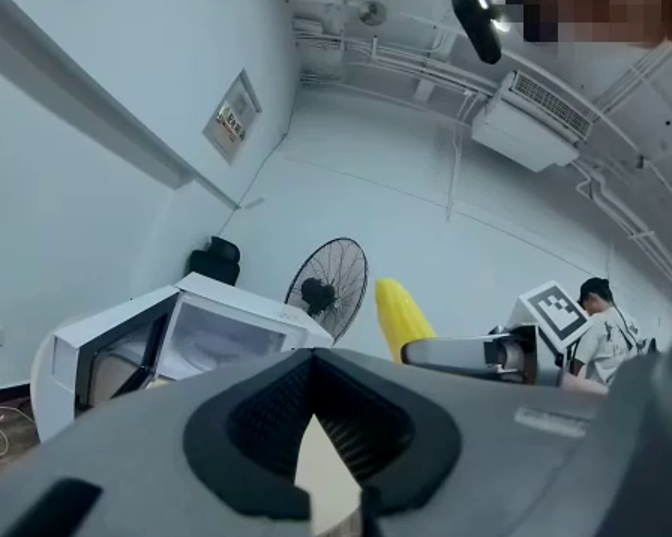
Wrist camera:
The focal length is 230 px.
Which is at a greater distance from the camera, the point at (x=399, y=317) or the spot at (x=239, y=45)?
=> the spot at (x=239, y=45)
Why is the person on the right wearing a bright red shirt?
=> The shirt is actually white with dark markings.
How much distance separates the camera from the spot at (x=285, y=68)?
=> 1538 mm
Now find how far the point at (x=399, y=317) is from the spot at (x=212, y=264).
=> 1699 mm
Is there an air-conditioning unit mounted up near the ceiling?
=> Yes, a white one hangs up near the ceiling pipes.
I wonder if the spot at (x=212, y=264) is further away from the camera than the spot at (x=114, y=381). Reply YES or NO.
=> YES
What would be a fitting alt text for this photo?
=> Gripper's view of a white-walled room with a fan
